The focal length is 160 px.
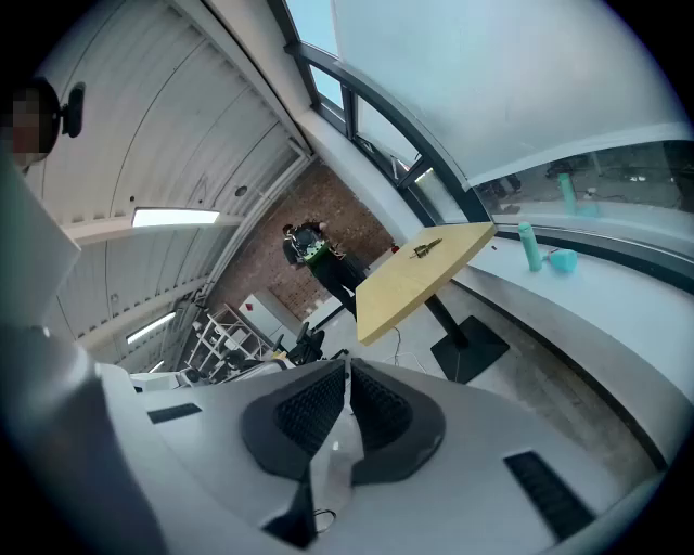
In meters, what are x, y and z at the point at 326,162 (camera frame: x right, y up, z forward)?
(-0.364, 2.044, 2.529)

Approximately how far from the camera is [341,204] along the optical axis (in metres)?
2.945

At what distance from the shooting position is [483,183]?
0.788 meters

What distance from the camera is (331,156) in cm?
191.1

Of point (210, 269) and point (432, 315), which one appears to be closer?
point (432, 315)

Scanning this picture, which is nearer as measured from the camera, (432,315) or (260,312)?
(432,315)

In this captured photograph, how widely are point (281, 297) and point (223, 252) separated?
1.557m

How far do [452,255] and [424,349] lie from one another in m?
0.964

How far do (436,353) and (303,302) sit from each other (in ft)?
9.808

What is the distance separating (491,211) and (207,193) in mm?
3304

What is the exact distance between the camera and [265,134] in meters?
1.766

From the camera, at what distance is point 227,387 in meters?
0.067

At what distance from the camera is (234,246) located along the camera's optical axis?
297.7 cm

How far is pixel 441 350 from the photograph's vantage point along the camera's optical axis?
1028 mm

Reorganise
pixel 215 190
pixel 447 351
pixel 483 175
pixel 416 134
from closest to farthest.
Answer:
pixel 483 175
pixel 416 134
pixel 447 351
pixel 215 190

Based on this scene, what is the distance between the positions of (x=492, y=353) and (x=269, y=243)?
12.112ft

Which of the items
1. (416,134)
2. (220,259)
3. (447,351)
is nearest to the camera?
(416,134)

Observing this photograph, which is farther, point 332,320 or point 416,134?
point 332,320

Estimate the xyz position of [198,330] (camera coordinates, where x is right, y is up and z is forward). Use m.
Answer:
(-3.809, -1.338, 3.248)

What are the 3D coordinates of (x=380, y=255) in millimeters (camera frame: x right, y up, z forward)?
(639, 447, 3177)

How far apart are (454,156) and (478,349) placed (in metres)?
1.217

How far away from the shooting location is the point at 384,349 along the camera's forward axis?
5.027 ft

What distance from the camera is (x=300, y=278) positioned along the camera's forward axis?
3.387 meters
